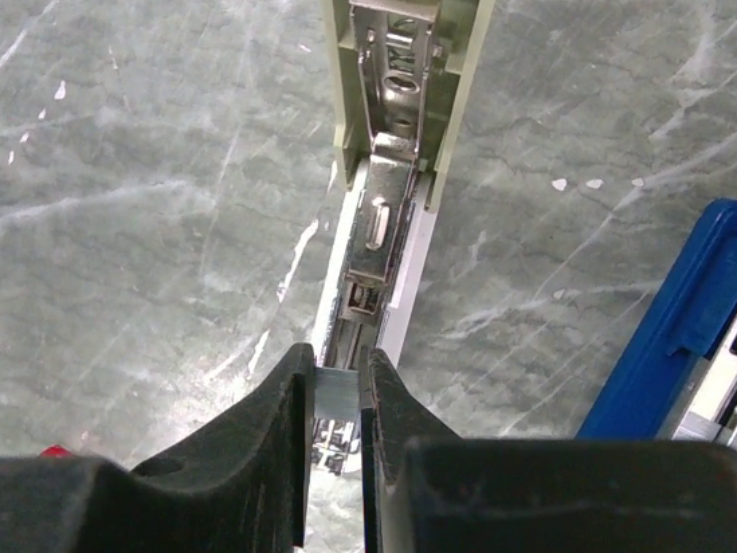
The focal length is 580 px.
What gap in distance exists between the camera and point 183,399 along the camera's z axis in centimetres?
20.9

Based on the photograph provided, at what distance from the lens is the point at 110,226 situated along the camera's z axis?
0.206m

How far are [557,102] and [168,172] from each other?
13.2 centimetres

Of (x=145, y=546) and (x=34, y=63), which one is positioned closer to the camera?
(x=145, y=546)

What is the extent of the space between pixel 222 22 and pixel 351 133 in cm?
8.7

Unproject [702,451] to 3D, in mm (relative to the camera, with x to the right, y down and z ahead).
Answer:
(20, 11, 35)

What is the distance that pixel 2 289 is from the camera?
0.213 metres

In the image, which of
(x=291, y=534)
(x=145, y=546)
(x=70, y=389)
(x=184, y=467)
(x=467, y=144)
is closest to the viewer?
(x=145, y=546)

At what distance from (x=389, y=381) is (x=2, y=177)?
0.571 ft

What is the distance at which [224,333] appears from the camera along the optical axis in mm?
205

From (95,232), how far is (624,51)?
0.614 ft

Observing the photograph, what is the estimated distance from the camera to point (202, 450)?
8.3 centimetres

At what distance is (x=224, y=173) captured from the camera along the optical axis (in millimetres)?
200

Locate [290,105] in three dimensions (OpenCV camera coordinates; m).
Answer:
(-0.026, -0.057, 0.195)

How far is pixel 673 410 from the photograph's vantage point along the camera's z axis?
0.169 metres

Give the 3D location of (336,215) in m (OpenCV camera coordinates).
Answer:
(-0.011, -0.020, 0.197)

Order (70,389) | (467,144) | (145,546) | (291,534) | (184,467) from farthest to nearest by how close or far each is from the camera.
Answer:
(70,389)
(467,144)
(291,534)
(184,467)
(145,546)

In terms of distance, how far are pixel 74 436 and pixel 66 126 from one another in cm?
11.4

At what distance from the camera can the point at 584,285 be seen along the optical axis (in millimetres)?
190

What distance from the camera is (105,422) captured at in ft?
0.701

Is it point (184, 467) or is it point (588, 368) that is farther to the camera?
point (588, 368)

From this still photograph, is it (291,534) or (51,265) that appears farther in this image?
(51,265)
